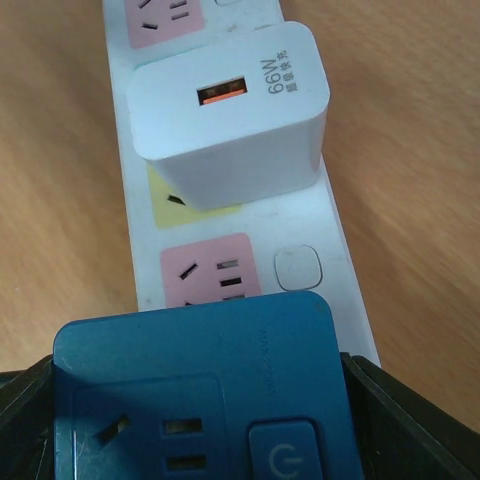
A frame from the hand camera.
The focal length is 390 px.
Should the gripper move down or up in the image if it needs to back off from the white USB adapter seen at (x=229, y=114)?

down

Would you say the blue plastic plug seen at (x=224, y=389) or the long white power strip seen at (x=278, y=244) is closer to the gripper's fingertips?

blue plastic plug

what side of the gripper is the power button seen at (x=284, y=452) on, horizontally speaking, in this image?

right

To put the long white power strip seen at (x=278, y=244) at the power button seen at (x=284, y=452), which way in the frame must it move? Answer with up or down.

down

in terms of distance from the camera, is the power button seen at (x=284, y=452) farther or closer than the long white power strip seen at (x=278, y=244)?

closer

